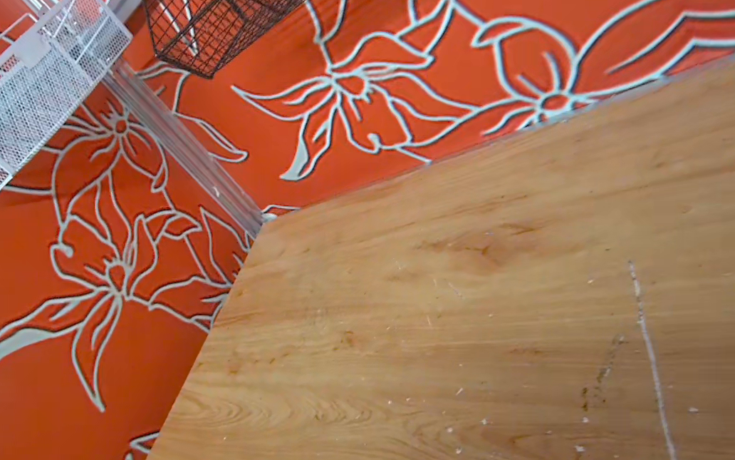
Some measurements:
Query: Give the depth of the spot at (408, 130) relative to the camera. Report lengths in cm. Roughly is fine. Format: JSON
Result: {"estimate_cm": 67}
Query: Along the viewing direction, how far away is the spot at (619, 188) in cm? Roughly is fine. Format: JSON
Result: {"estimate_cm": 47}
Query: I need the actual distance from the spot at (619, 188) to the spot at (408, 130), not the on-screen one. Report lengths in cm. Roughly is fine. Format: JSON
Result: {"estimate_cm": 27}
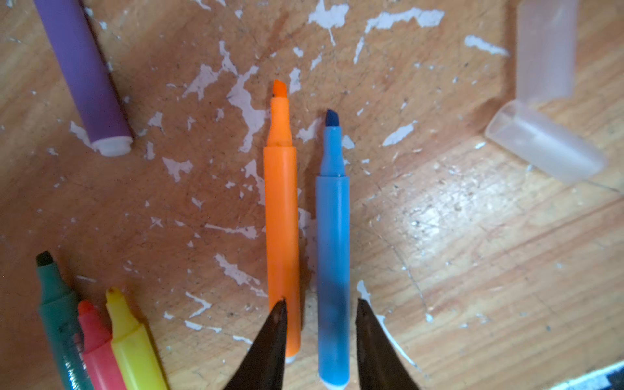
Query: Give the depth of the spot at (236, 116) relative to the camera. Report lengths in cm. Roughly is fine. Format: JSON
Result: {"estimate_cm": 11}
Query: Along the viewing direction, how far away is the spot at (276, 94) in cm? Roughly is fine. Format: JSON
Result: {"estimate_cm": 10}
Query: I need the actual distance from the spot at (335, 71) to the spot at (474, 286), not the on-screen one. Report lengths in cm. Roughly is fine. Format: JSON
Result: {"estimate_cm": 11}
